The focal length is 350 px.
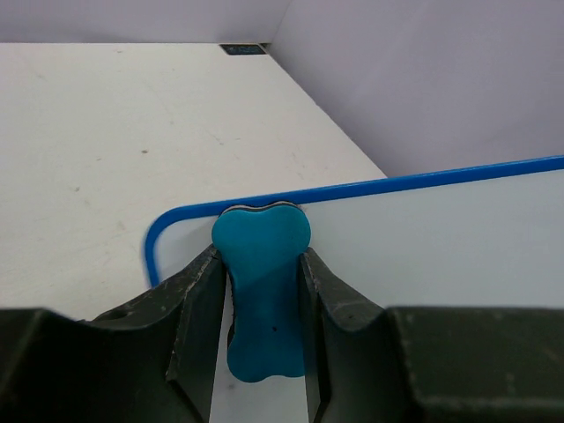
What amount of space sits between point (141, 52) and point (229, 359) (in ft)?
1.820

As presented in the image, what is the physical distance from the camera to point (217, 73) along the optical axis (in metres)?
0.609

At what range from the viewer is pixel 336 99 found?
0.722 metres

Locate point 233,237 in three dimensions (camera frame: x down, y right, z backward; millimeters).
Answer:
(9, -16, -133)

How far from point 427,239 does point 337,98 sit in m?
0.626

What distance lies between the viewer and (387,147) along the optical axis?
2.243ft

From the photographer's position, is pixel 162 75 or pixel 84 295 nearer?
pixel 84 295

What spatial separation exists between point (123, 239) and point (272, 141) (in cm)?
29.4

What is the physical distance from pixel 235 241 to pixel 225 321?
4.3 centimetres

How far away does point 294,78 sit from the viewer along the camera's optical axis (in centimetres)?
77.2

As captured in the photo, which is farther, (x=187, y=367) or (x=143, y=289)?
(x=143, y=289)

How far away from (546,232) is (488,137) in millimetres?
501

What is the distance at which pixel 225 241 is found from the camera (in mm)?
133

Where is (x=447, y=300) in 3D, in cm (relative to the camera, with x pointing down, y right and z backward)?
(3.8, 7.7, -15.3)

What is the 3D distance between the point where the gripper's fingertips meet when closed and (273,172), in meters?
0.377

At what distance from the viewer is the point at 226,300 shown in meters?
0.151

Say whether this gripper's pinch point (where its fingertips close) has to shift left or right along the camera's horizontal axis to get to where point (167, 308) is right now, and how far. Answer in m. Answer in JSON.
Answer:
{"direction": "left", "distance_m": 0.020}

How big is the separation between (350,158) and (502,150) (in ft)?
0.806

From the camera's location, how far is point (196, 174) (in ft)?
1.478

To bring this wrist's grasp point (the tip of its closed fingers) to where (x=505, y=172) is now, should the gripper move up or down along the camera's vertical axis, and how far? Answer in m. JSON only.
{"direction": "up", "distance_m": 0.035}

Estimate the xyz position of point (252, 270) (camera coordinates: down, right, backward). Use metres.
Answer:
(0.021, -0.009, -0.134)

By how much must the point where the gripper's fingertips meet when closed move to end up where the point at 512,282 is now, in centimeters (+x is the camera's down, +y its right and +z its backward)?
(1.3, 10.9, 0.0)

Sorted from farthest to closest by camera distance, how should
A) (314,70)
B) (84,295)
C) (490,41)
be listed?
1. (314,70)
2. (490,41)
3. (84,295)

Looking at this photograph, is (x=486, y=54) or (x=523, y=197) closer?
(x=523, y=197)

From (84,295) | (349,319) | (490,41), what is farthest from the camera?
(490,41)

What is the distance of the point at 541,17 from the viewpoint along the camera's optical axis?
482 mm

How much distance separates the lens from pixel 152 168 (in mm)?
424
